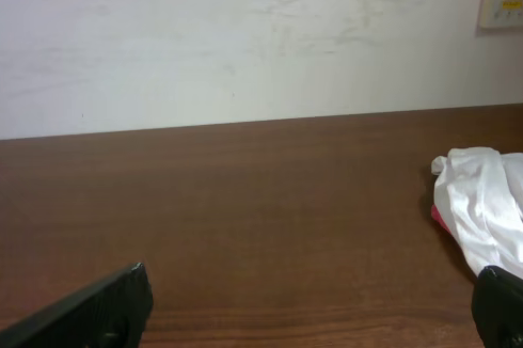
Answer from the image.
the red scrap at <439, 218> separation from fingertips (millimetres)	290
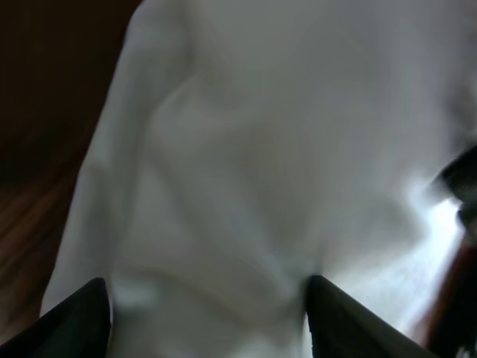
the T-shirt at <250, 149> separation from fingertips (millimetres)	65
